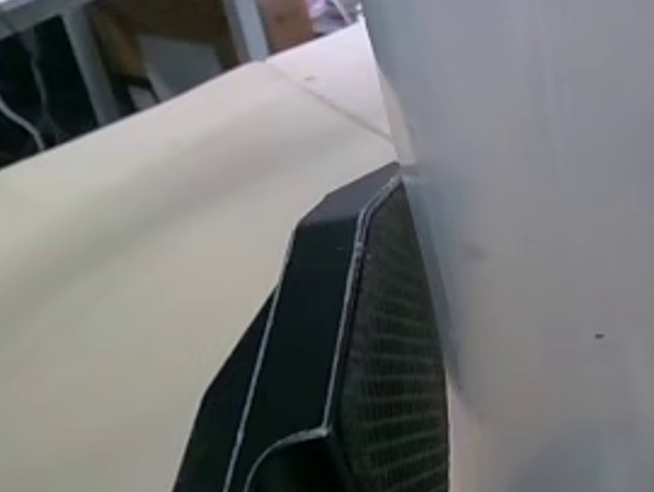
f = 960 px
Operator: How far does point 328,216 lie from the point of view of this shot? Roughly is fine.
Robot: About 9 cm.
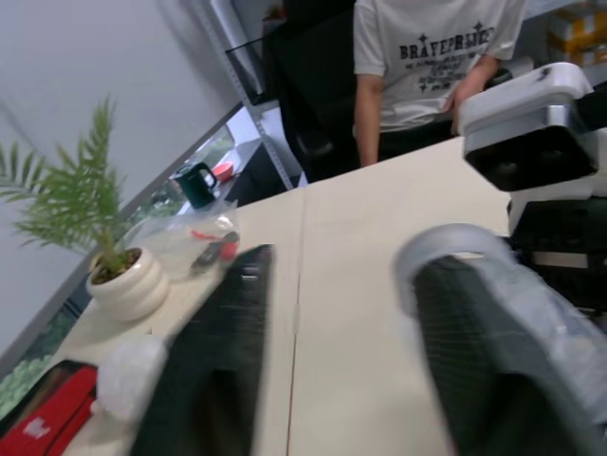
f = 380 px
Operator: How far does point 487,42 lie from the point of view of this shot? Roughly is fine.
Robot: About 100 cm.
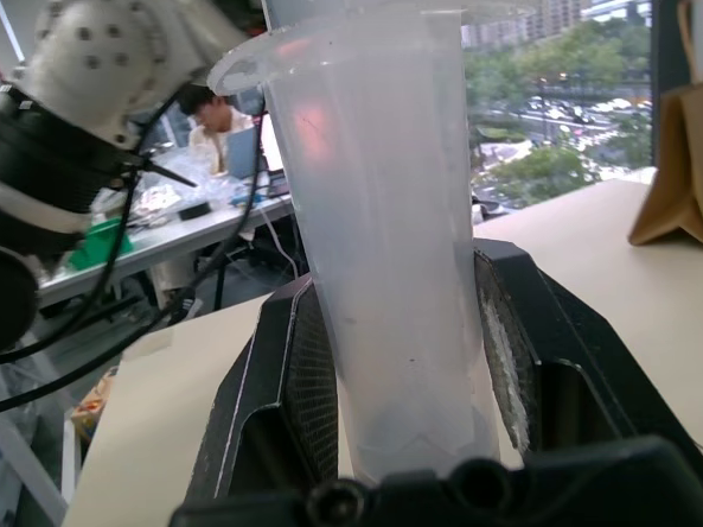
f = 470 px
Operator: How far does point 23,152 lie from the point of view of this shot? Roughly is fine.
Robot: About 21 cm.
